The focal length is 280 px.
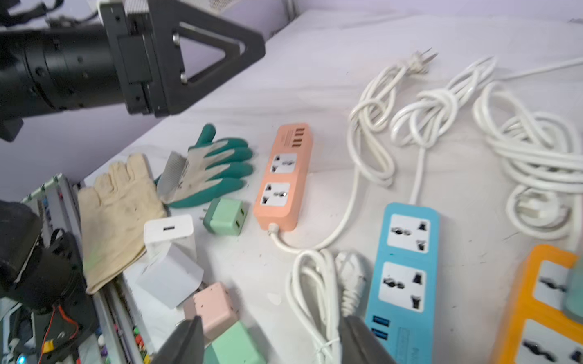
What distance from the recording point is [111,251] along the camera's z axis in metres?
0.38

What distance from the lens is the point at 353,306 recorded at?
0.25m

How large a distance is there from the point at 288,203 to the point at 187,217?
0.407ft

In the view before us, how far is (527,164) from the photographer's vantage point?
31.0 cm

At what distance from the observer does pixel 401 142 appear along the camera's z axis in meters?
0.39

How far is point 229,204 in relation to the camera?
0.36 metres

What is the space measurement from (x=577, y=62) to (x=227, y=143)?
19.51 inches

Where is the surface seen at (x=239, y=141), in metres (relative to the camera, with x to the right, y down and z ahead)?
(-0.084, -0.060, 0.435)

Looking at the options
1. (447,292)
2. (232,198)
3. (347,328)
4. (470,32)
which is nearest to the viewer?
(347,328)

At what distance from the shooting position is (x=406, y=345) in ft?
0.73

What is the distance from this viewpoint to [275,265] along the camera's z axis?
32.2 centimetres

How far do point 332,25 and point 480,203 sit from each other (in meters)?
0.54

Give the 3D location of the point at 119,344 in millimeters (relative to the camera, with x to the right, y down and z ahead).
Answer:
(-202, 178, 308)

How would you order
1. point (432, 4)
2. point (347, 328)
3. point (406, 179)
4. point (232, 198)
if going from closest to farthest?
1. point (347, 328)
2. point (406, 179)
3. point (232, 198)
4. point (432, 4)

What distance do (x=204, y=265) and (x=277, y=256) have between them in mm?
96

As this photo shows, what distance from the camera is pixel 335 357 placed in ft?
0.74

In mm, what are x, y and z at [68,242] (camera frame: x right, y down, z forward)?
(-355, 90, 409)

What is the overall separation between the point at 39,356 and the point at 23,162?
1.330 ft

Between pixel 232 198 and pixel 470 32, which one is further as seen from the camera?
pixel 470 32

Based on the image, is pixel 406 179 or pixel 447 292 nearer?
pixel 447 292

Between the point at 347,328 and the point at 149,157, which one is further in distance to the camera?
the point at 149,157

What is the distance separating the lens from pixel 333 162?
400 mm

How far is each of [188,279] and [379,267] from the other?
0.20 metres
